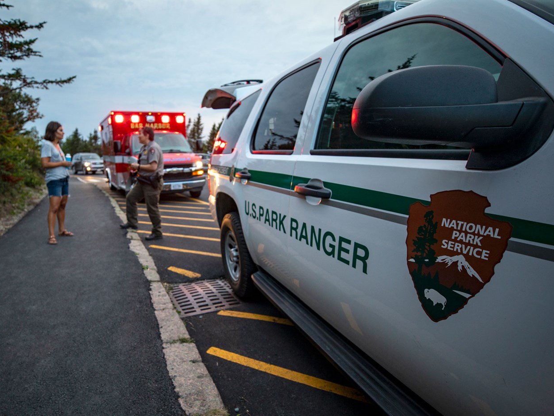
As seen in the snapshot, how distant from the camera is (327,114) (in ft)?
6.91

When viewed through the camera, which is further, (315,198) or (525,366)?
(315,198)

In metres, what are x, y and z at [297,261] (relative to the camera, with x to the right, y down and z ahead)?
(0.13, 0.33, 2.18)

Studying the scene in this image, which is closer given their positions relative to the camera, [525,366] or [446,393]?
[525,366]

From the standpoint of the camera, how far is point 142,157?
5899mm

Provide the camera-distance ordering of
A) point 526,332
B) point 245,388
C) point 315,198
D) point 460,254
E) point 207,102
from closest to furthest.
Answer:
point 526,332 → point 460,254 → point 315,198 → point 245,388 → point 207,102

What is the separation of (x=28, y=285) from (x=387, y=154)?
424 centimetres

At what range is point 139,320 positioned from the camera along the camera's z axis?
10.4 feet

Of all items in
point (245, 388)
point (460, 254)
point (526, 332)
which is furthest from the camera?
point (245, 388)

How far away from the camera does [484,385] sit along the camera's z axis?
112cm

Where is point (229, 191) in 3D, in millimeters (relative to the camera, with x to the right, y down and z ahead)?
(-465, -160, 3432)

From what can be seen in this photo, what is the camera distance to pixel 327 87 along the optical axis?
6.97 feet

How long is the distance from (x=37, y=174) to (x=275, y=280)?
15.7 meters

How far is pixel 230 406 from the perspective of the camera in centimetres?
218

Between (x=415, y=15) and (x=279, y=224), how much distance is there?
141cm

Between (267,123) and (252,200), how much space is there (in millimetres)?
662

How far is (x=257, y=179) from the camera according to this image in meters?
2.77

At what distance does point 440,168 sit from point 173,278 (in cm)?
367

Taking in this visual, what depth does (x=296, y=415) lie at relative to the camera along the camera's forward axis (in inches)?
83.3

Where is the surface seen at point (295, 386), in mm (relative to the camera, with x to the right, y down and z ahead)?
(125, 1206, 2390)

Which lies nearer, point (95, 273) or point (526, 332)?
point (526, 332)

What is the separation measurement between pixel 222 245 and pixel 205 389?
1712 mm

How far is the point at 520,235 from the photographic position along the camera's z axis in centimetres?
101
